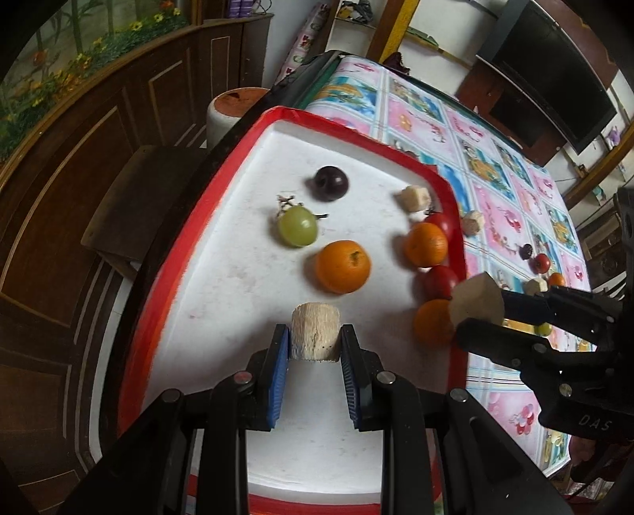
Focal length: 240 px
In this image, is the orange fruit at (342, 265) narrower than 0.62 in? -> No.
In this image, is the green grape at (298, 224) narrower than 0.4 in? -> No.
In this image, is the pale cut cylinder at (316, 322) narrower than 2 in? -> Yes.
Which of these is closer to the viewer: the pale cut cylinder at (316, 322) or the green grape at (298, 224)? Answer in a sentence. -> The pale cut cylinder at (316, 322) and the green grape at (298, 224) differ in depth, and the closer of them is the pale cut cylinder.
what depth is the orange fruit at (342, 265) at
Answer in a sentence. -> The depth of the orange fruit at (342, 265) is 5.6 in.
